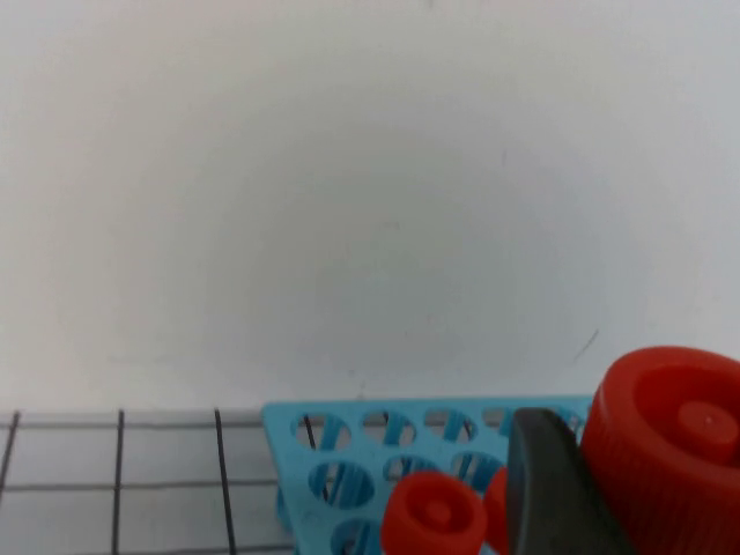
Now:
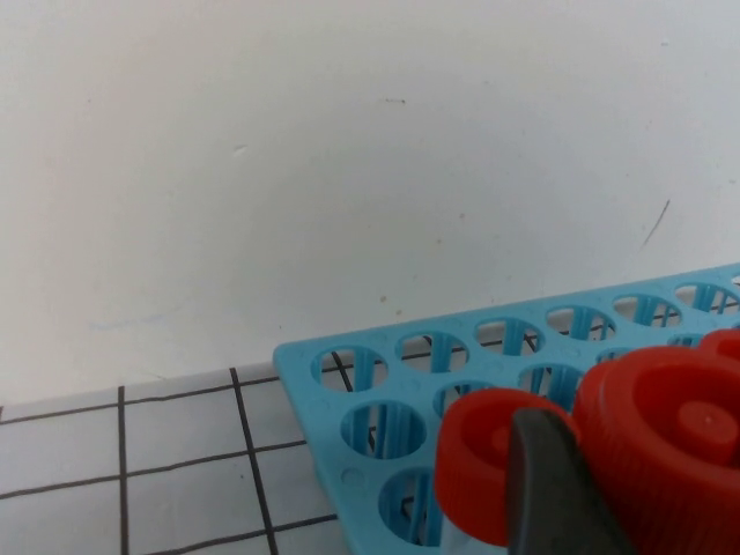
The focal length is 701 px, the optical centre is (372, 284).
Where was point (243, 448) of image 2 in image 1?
[218, 479]
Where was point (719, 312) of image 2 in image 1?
hidden
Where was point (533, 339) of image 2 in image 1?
[470, 428]
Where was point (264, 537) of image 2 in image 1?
[227, 553]
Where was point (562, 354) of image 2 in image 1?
[489, 446]
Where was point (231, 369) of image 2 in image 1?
[216, 410]
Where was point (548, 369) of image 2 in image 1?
[476, 456]
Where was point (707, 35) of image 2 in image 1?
[642, 209]
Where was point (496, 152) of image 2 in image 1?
[465, 270]
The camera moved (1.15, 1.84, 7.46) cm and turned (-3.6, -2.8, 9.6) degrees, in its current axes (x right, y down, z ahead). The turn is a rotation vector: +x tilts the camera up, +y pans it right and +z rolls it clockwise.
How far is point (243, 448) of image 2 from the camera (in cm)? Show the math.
Same point in image 1: (218, 479)
Lens distortion: small
With the camera's turn undone = (218, 479) rotated by (3.6, 2.8, -9.6) degrees = (286, 451)
Shift in x = 286 − 243 = 43 px
Pixels from centre = 286 − 372 = -86 px
Depth = (focal length × move right − pixels from centre × move ahead) / shift = (701 × 1.15 − (-86) × 7.46) / 43 = (806.15 − (-641.56)) / 43 = 1447.71 / 43 = 33.7 cm
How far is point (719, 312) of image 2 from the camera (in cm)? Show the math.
Same point in image 1: hidden, so can't triangulate
Depth ≈ 30.0 cm
